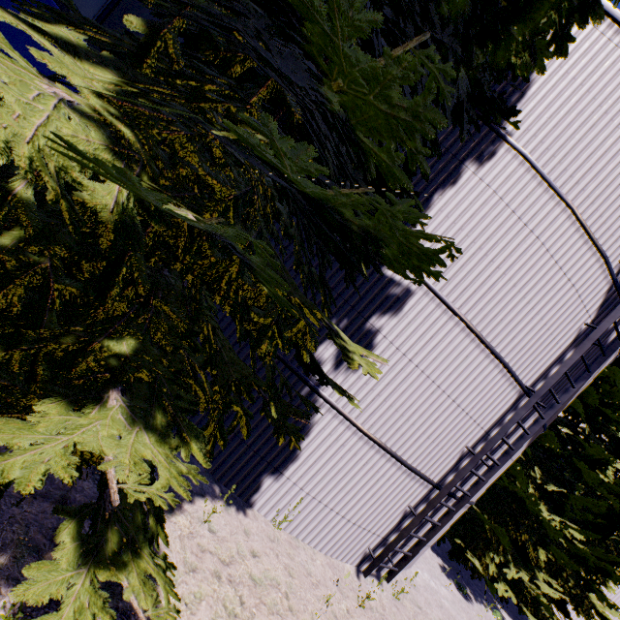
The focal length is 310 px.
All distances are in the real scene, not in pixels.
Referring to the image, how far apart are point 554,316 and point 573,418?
33.7 feet

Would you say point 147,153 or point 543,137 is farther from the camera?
point 543,137

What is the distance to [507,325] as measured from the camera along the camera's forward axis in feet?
21.6

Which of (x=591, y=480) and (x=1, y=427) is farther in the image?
(x=591, y=480)

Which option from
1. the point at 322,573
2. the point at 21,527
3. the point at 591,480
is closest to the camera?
the point at 21,527

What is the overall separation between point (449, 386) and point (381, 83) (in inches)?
236

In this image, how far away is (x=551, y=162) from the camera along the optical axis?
6129 mm

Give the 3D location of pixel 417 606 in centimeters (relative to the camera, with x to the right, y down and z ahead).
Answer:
(279, 775, 809)

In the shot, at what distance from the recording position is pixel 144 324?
3783 millimetres

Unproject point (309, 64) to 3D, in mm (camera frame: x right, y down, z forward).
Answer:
(-6, -3060, 3863)

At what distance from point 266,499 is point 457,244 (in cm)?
658

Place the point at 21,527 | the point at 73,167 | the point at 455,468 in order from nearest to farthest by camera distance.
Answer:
the point at 73,167 → the point at 21,527 → the point at 455,468

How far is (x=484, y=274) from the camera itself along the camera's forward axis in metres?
6.30

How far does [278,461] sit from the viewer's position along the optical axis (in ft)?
21.2

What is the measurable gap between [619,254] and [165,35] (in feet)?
29.9

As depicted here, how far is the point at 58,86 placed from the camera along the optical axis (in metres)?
2.25

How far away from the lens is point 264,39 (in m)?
2.65

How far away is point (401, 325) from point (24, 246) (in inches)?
228

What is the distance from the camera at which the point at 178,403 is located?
347cm

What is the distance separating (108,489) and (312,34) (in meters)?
4.76

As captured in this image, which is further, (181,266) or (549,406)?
(549,406)

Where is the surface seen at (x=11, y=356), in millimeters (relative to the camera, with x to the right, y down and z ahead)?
(-2459, 379, 2551)

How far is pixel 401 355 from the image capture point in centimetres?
638
